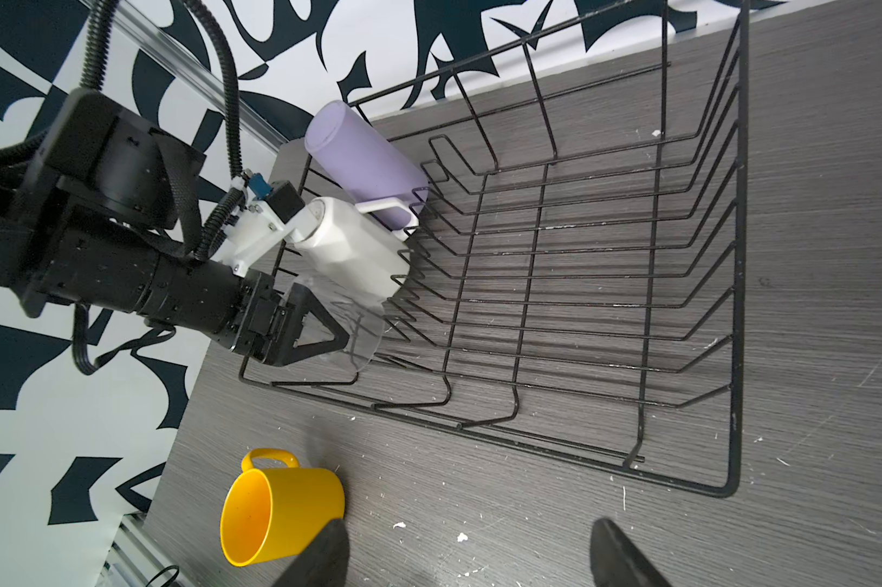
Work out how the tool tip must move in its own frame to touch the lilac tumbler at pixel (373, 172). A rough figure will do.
left 11 centimeters, up 5 centimeters, forward 35 centimeters
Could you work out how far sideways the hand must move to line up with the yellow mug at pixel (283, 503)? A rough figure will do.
left 18 centimeters
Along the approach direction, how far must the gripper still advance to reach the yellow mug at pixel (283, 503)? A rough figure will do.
17 centimeters
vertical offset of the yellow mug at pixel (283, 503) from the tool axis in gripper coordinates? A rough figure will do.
down 20 centimeters
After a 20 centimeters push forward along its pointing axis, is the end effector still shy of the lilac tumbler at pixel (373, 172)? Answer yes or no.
yes
